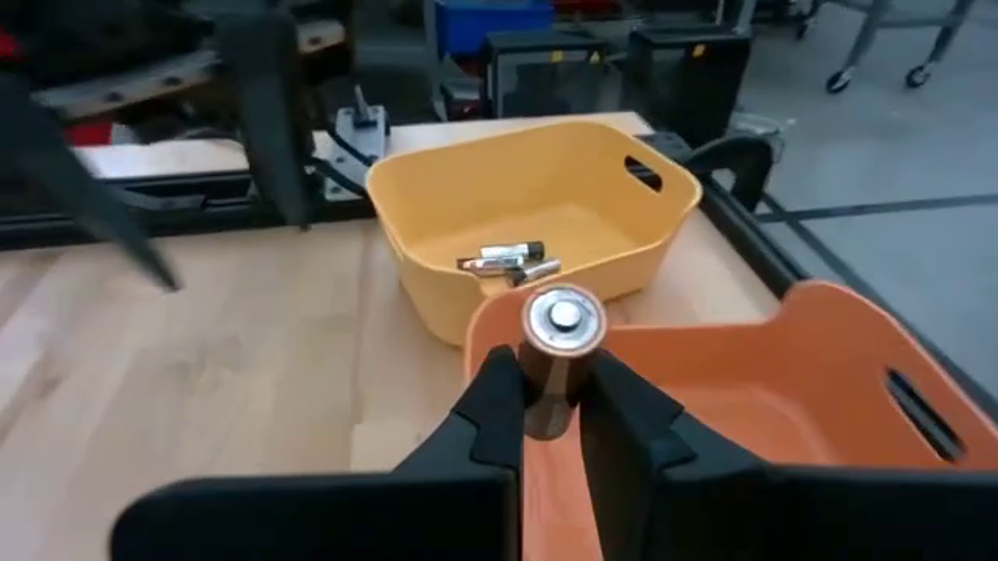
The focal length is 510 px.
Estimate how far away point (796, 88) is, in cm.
305.6
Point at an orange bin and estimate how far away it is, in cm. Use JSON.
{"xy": [785, 379], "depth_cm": 28.9}
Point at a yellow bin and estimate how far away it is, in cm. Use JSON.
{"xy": [535, 184], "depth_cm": 42.6}
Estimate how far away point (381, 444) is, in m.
0.27
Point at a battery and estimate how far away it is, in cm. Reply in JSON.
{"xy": [563, 317], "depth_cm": 8.5}
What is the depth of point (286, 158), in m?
0.18
